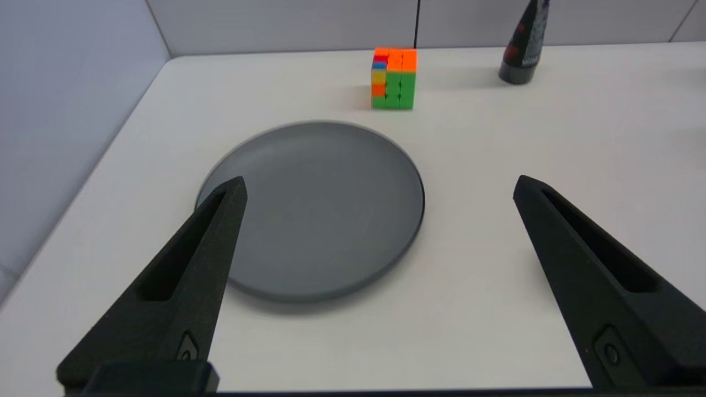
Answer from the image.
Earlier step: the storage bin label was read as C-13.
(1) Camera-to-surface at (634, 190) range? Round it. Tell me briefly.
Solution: Approximately 37 cm.
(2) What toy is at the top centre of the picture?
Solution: Cube
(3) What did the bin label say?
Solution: The bin label said C-13.
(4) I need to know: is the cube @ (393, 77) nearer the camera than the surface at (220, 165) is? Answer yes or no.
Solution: no
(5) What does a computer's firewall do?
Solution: Filters network traffic
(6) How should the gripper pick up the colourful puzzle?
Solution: Grip it gently across two opposite sides so its layers don't twist.
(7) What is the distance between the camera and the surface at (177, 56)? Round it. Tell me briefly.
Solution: About 59 cm from the camera.
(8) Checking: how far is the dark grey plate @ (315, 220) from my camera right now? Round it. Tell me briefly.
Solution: It's about 35 cm away.
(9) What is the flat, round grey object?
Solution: Plate
